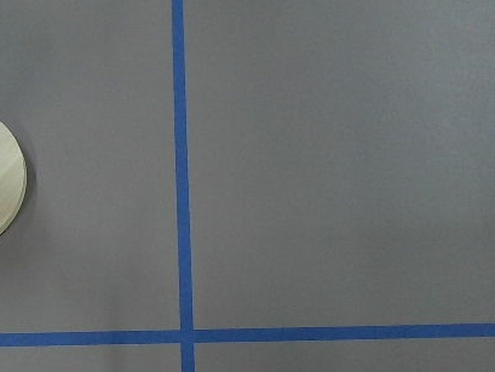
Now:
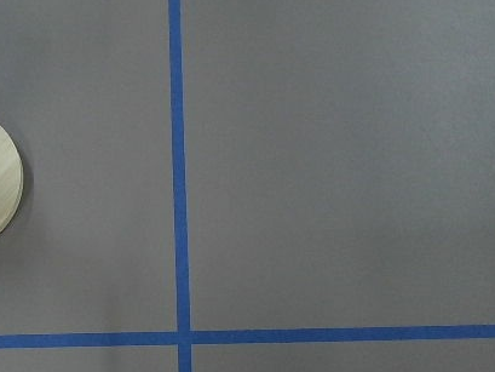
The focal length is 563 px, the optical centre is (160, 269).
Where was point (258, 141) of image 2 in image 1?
[261, 140]
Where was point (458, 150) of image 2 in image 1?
[460, 149]
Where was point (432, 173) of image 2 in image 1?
[435, 172]
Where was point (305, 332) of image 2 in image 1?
[308, 331]
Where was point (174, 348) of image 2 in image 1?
[177, 346]
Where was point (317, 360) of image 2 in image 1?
[320, 358]
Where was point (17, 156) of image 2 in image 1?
[20, 155]
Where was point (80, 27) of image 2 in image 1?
[83, 26]
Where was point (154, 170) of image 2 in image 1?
[157, 169]
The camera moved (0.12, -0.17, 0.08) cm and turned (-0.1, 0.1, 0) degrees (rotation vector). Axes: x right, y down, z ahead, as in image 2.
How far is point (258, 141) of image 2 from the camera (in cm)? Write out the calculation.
Same point in image 1: (261, 140)
Lens distortion: small
Corrected for the turn = (261, 140) rotated by (0.1, -0.1, 0) degrees = (260, 139)
Disparity in x = 260 - 258 = 2 px, too small to triangulate
Depth ≈ 45.4 cm
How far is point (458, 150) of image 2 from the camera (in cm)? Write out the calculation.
Same point in image 1: (460, 149)
Lens distortion: small
Corrected for the turn = (460, 149) rotated by (0.1, -0.1, 0) degrees = (459, 148)
Disparity in y = 148 - 150 = -2 px, too small to triangulate
Depth ≈ 45.0 cm
